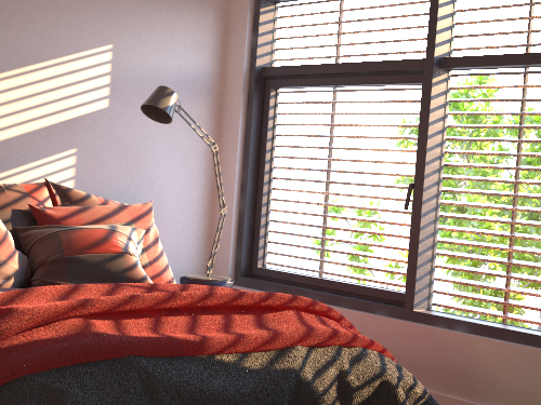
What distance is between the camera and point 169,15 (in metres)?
6.09

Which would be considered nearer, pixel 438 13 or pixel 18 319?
pixel 18 319

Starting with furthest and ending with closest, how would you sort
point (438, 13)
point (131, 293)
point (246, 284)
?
point (246, 284) > point (438, 13) > point (131, 293)

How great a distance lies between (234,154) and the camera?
248 inches

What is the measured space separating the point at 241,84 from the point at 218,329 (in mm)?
2765

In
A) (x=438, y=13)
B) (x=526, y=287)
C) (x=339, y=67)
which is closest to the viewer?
(x=526, y=287)

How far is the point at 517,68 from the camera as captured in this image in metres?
4.90

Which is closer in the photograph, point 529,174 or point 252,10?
point 529,174

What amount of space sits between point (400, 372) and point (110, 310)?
1.38m

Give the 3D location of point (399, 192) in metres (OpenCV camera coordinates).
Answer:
(0.74, -0.06, 5.46)

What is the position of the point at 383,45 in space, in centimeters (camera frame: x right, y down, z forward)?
(66, -92, 560)

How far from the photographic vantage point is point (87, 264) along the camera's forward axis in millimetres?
4615

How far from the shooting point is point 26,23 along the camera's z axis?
5.45 m

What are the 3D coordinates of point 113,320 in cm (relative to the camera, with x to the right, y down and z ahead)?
(-59, 45, 363)

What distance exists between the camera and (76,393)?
10.3ft

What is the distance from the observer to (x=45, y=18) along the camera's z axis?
5.53 metres

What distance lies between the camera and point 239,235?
631cm

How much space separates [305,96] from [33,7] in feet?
5.68

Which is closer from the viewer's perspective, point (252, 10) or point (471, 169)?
point (471, 169)

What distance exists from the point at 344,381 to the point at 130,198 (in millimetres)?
2449

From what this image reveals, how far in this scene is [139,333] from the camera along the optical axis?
140 inches

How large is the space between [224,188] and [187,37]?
1010 millimetres

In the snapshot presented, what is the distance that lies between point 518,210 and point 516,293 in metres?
0.43
